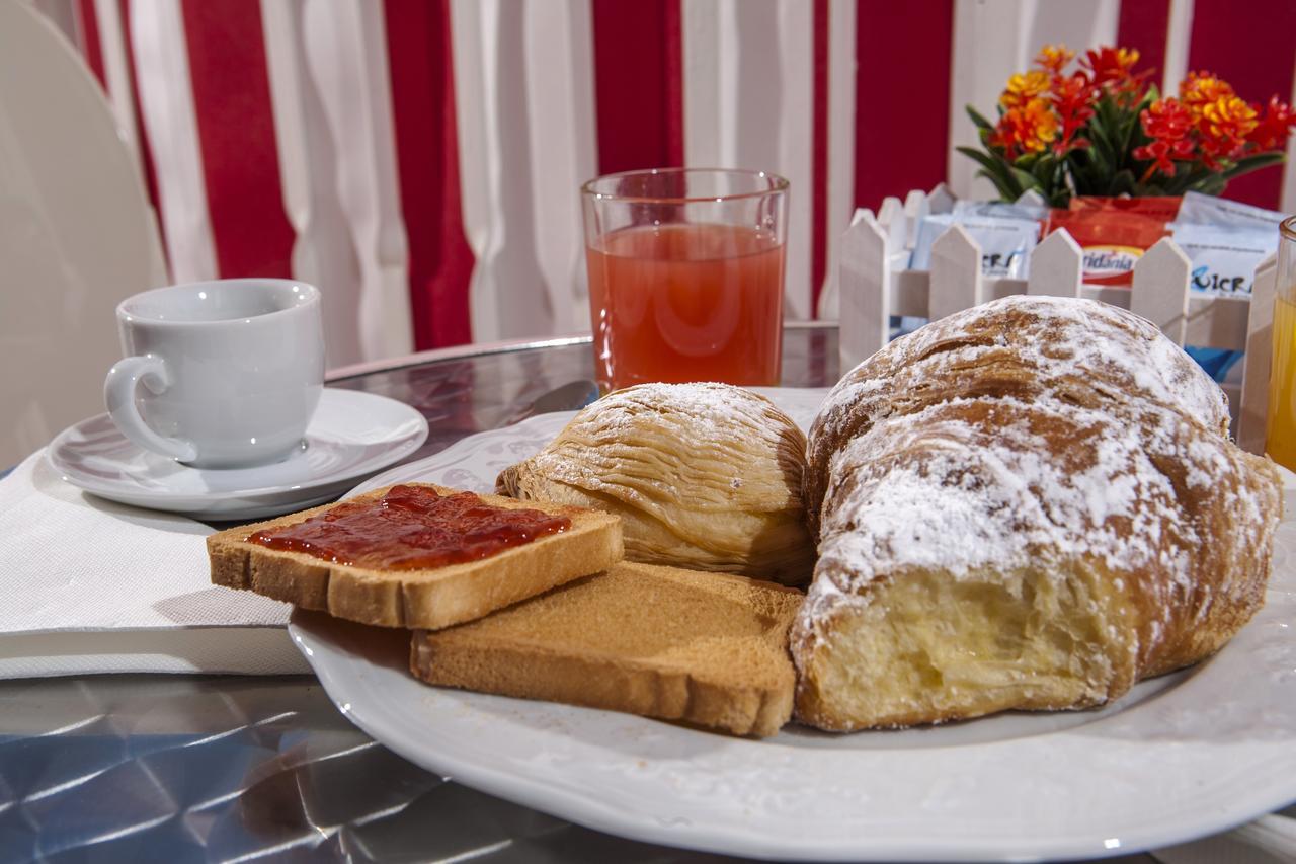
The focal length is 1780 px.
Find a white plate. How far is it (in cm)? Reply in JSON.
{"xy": [245, 492], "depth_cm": 54.2}
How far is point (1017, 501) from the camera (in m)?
0.426
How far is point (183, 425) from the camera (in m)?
0.582
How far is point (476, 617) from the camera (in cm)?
44.0
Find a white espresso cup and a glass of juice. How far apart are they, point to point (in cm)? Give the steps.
White espresso cup: at (218, 370), depth ≈ 57.7 cm
Glass of juice: at (687, 276), depth ≈ 63.4 cm
Gap across the image ≈ 15.8 cm
Depth gap = 63.4 - 57.7 = 5.7 cm
Straight-line distance = √(gap across the image² + depth gap²) = √(15.8² + 5.7²) = 16.8 cm
